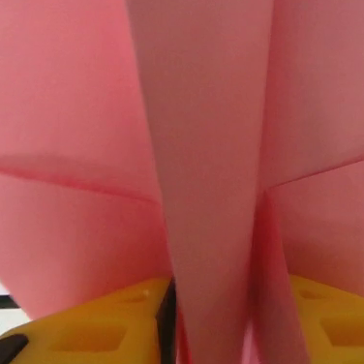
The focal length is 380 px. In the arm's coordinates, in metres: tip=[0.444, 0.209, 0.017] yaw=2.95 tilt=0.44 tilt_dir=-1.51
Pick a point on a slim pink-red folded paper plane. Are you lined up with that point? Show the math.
Slim pink-red folded paper plane: pixel (205, 92)
Spot straight below the gripper: (223, 295)
Offset right in the image ~ -0.001 m
Offset up in the image ~ 0.048 m
Image right, in the arm's axes = (cos(yaw), sin(yaw)) = (cos(2.95), sin(2.95)) = (-0.982, 0.190)
Image up, in the arm's axes = (-sin(yaw), cos(yaw)) = (-0.190, -0.982)
Move = offset right * image right + offset up * image up = -0.001 * (-0.982, 0.190) + 0.048 * (-0.190, -0.982) = (-0.008, -0.047) m
Target = tip + move = (0.444, 0.209) + (-0.008, -0.047) = (0.436, 0.162) m
Distance to move = sqrt((-0.008)**2 + (-0.047)**2) = 0.048 m
Lined up (within 0.02 m)? 0.048 >= 0.02, so no
